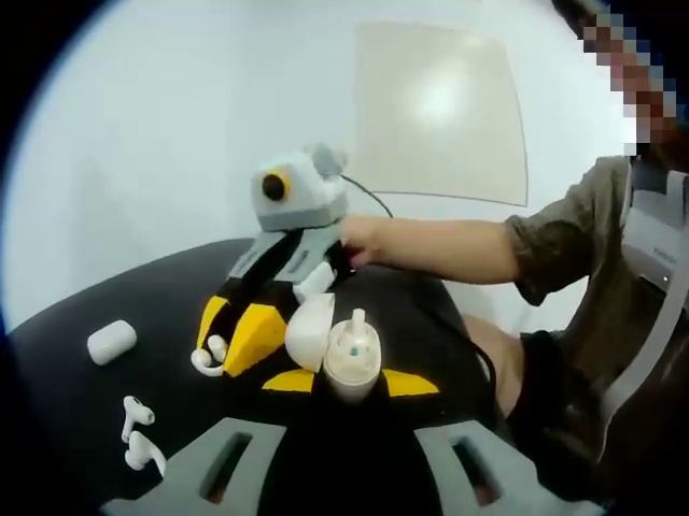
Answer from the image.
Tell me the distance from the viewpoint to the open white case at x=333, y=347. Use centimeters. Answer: 10.4 centimeters
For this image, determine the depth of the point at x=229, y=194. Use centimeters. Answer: 76.8 centimeters
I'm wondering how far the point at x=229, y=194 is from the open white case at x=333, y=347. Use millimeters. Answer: 877 millimeters
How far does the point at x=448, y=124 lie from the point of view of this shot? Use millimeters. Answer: 584 millimeters
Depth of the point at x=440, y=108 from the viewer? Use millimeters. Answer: 572 millimeters
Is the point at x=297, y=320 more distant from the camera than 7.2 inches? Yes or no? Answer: no
